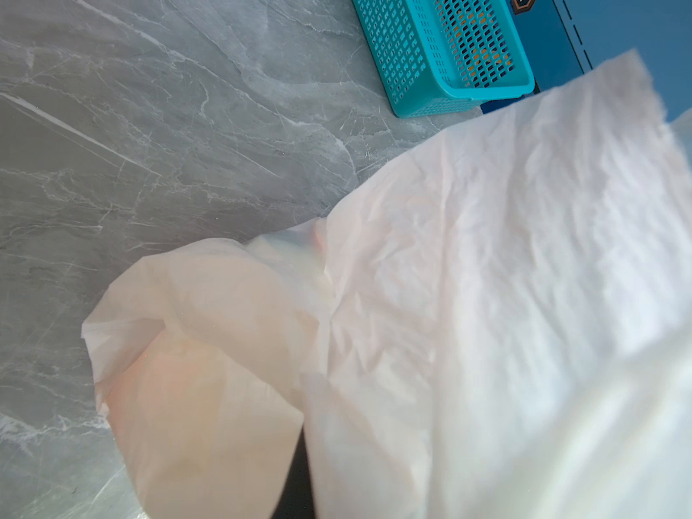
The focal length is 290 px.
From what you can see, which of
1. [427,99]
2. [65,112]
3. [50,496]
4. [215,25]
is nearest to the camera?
[50,496]

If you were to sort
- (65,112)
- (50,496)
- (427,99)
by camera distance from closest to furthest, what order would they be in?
(50,496) < (65,112) < (427,99)

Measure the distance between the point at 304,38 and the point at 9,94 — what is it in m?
0.331

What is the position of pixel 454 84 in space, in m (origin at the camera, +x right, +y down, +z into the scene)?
(0.203, -0.310, 0.563)

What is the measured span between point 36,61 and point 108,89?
5.6 cm

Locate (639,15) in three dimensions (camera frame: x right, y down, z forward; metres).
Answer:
(0.455, -0.356, 0.484)

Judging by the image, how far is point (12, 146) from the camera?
221 mm

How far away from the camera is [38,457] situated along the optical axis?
0.666 feet

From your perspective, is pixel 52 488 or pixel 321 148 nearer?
pixel 52 488

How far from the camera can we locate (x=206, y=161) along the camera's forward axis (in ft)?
0.996

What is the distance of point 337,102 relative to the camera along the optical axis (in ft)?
1.358

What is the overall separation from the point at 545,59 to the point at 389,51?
0.345 meters

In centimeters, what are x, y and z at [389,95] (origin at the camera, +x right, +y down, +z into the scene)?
(6.7, -24.3, 46.0)

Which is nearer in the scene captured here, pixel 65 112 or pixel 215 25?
pixel 65 112

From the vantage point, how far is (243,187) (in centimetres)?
32.0

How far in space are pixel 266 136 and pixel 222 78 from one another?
0.256ft

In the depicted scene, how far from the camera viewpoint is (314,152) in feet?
1.240

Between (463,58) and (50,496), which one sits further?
(463,58)

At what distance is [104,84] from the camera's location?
264 mm

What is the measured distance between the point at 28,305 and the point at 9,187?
0.093m

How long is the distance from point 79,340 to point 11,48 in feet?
0.818

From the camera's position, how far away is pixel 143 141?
0.899ft

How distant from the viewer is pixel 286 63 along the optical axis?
380 mm
